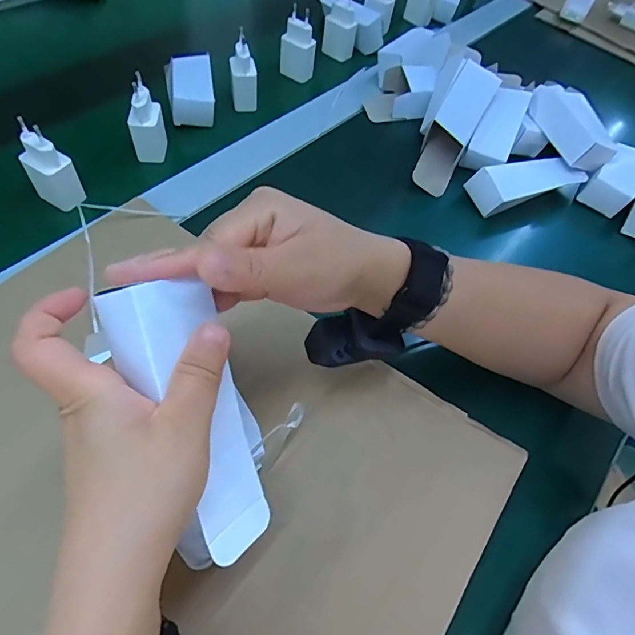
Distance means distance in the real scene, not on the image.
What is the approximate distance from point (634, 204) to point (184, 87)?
484mm

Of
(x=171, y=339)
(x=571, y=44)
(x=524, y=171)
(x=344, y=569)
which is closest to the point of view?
(x=171, y=339)

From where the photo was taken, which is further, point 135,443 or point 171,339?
point 171,339

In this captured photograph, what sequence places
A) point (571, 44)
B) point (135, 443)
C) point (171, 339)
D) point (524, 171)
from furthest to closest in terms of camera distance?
1. point (571, 44)
2. point (524, 171)
3. point (171, 339)
4. point (135, 443)

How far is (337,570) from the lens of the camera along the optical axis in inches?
11.84

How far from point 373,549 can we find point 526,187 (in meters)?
0.36

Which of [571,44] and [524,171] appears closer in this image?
[524,171]

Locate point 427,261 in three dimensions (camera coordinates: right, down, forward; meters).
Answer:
(0.063, -0.032, 0.255)

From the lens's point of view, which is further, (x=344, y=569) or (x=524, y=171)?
(x=524, y=171)

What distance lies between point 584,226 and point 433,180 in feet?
0.59

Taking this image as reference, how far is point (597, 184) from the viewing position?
1.538 ft

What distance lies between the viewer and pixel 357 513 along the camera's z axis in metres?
0.32

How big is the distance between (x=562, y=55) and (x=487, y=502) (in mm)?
799

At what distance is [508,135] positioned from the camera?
19.15 inches

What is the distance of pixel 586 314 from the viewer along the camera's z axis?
304mm

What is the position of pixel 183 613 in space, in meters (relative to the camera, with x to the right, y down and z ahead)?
(-0.078, 0.171, 0.259)

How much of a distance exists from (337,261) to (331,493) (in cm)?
18.1

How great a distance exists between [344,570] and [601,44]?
2.838 feet

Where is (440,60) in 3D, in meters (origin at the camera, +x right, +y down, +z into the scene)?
(0.155, -0.324, 0.562)

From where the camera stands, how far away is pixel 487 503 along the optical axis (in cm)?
31.0

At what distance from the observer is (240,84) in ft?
1.68

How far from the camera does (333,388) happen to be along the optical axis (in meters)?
0.34

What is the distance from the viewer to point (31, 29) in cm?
63.0
